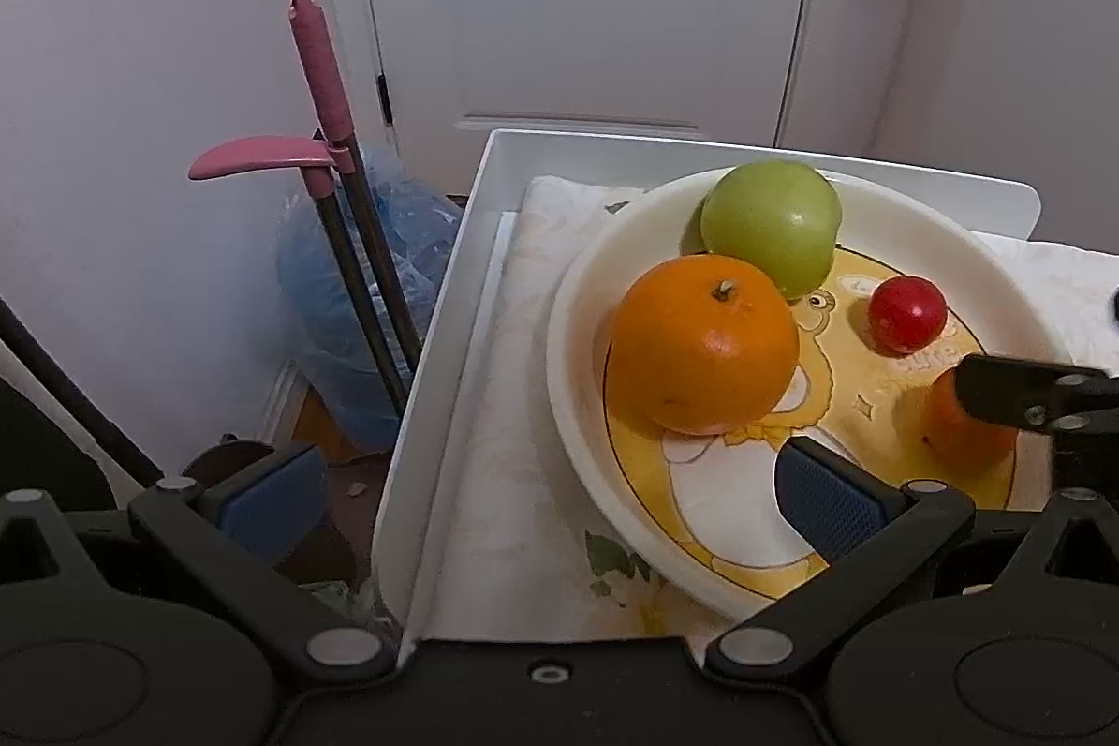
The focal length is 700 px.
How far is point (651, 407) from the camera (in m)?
0.22
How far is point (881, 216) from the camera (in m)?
0.28
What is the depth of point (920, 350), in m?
0.25
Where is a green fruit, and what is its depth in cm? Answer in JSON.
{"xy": [771, 216], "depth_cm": 24.5}
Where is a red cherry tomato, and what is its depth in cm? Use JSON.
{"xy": [905, 312], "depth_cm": 24.5}
